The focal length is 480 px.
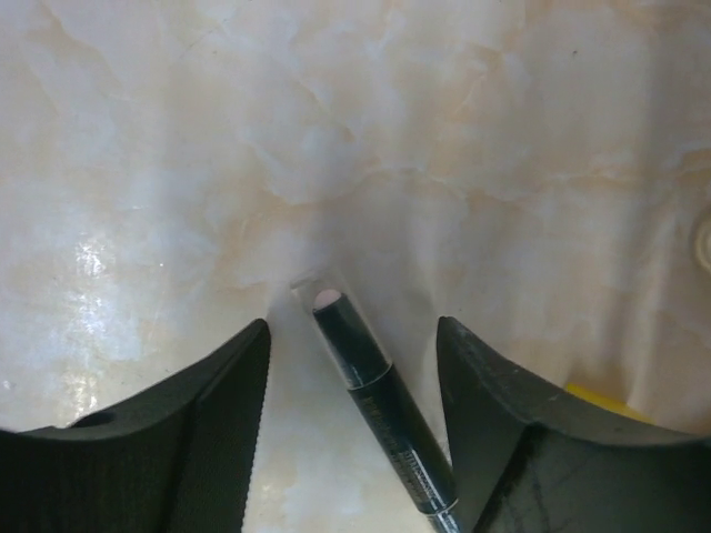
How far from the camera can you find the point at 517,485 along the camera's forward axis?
0.076 m

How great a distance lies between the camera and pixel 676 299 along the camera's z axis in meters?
0.165

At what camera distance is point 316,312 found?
0.146m

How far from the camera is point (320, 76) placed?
145mm

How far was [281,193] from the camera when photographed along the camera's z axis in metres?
0.148

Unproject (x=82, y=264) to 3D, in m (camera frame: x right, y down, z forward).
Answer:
(-0.083, 0.000, 0.145)

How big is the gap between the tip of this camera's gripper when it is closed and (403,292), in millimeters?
21

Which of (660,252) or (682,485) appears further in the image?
(660,252)

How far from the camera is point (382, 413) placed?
14.8 centimetres

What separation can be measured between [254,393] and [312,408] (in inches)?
1.59

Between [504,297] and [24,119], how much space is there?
157mm

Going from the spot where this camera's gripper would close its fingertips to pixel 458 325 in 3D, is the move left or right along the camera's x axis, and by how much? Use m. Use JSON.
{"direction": "right", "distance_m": 0.030}

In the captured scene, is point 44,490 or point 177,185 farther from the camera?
point 177,185

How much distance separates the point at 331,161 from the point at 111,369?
95 millimetres

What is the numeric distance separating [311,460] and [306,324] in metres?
0.047

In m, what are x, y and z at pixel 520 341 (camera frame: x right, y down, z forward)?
(0.056, 0.025, 0.162)

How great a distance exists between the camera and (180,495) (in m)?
0.071

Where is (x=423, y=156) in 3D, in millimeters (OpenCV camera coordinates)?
(21, -35, 151)

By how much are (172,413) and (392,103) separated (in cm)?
11.0

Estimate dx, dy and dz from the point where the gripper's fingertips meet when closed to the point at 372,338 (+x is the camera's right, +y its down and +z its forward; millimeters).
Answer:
(6, 3, 1)

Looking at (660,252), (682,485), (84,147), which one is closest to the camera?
(682,485)

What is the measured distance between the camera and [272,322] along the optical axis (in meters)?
0.153

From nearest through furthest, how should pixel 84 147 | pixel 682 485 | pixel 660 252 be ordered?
pixel 682 485
pixel 84 147
pixel 660 252

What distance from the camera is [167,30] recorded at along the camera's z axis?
0.456 ft

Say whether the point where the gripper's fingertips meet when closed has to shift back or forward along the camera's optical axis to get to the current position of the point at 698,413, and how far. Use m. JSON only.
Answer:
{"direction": "forward", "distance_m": 0.023}

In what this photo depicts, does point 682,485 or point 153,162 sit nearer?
point 682,485

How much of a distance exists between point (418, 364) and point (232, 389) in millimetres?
76
